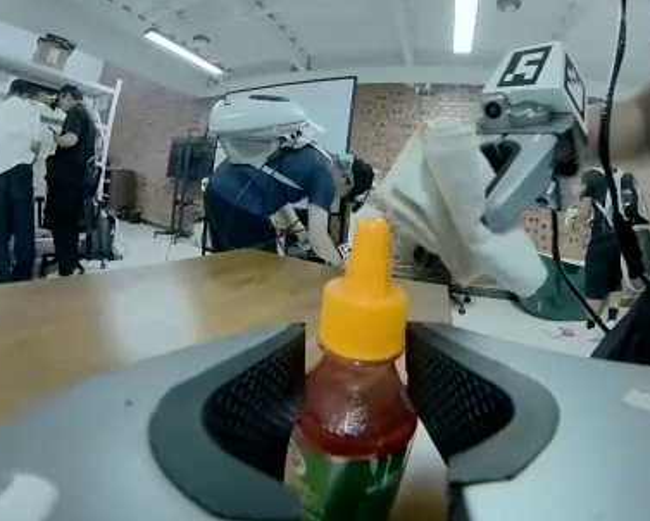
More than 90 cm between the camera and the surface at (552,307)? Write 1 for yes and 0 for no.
1
